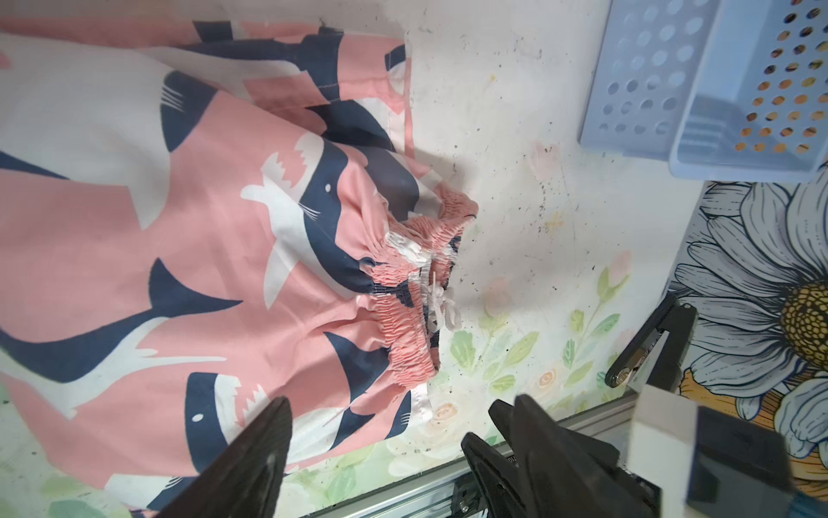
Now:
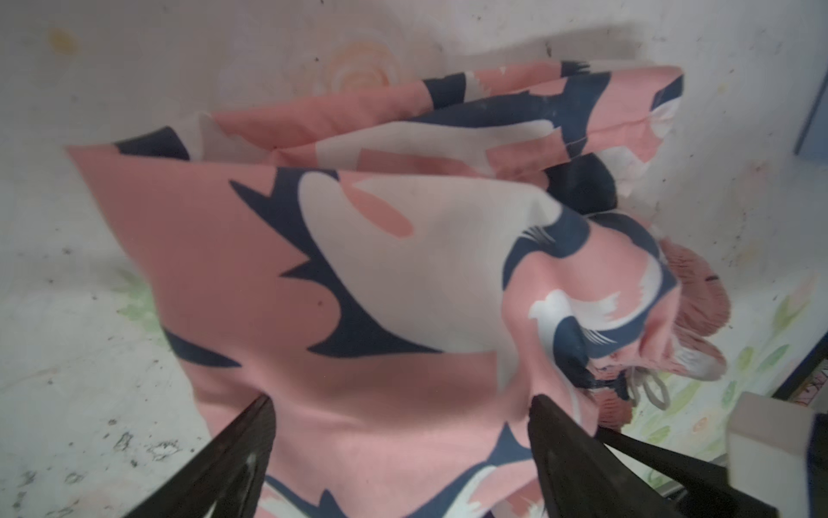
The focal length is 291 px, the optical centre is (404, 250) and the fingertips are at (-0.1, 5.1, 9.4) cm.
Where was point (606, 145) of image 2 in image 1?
[361, 95]
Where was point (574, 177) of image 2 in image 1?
[345, 119]
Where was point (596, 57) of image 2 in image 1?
[355, 29]
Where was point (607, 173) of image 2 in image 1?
[375, 121]
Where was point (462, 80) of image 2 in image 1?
[227, 26]
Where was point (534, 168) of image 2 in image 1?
[293, 103]
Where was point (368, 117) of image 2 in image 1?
[141, 39]
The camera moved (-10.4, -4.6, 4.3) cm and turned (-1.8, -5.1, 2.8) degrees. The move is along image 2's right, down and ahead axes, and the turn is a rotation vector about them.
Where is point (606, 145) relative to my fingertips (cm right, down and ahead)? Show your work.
Same point in image 1: (361, 95)
Lens distortion: small
With the camera's turn undone = (361, 95) rotated by (1.8, 5.1, -2.8) degrees = (379, 86)
Parallax in x = 379 - 606 = -227 px
Pixels from centre = 379 - 404 = -25 px
Depth = (focal length * move right - pixels from centre * move ahead) / parallax = (291 * (-10.4) - (-25) * 4.3) / (-227) = (-3026.4 - (-107.5)) / (-227) = -2918.9 / (-227) = 12.9 cm
Right of the camera: about 9.0 cm
Down from the camera: about -4.3 cm
Offset = (right, down, depth) - fingertips = (9.0, -4.3, 12.9) - (-0.1, 5.1, 9.4) = (9.1, -9.4, 3.5) cm
If I closed now, would that point be between the fingertips? no
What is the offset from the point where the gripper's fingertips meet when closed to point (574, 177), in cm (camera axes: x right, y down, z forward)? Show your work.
Same point in image 1: (345, 119)
Lens distortion: small
With the camera's turn undone = (345, 119) rotated by (1.8, 5.1, -2.8) degrees = (364, 112)
Parallax in x = 364 - 574 = -210 px
Pixels from centre = 364 - 404 = -40 px
Depth = (focal length * move right - pixels from centre * move ahead) / parallax = (291 * (-10.4) - (-40) * 4.3) / (-210) = (-3026.4 - (-172)) / (-210) = -2854.4 / (-210) = 13.6 cm
Right of the camera: about 8.0 cm
Down from the camera: about -3.2 cm
Offset = (right, down, depth) - fingertips = (8.0, -3.2, 13.6) - (-0.1, 5.1, 9.4) = (8.1, -8.3, 4.2) cm
If I closed now, would that point be between the fingertips? no
